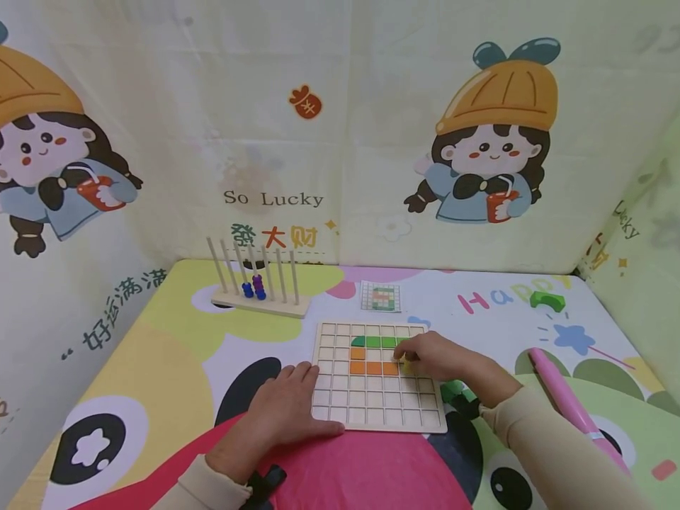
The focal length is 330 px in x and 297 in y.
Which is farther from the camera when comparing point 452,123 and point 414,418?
point 452,123

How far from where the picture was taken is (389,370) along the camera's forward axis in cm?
58.5

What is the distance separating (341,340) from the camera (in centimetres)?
63.4

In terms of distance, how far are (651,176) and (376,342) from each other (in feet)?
2.142

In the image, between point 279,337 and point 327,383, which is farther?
point 279,337

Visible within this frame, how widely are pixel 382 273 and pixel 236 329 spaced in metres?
0.358

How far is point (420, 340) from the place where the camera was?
509mm

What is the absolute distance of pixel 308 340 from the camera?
63.4cm

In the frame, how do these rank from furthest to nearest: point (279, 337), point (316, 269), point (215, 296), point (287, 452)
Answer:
point (316, 269)
point (215, 296)
point (279, 337)
point (287, 452)

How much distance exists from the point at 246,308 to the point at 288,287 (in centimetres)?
10.5

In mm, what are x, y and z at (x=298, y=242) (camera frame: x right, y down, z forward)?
(-99, -32, 788)

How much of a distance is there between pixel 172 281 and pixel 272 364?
0.336 metres

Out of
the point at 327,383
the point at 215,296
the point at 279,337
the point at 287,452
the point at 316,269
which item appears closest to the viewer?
the point at 287,452

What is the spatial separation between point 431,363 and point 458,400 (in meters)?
0.115

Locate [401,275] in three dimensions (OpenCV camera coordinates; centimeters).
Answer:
(15.1, 5.4, 79.4)

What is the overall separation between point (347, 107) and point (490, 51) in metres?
0.248

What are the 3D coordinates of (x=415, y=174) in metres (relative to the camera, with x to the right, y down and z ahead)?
(0.154, -0.183, 0.662)

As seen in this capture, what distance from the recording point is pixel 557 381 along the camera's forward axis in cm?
54.4

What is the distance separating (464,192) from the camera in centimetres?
67.7

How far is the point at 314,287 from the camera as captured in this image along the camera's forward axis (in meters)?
0.747

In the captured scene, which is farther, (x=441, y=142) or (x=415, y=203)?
(x=415, y=203)

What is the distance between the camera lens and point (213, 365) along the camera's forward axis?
597 mm

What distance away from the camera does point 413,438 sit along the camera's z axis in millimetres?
501
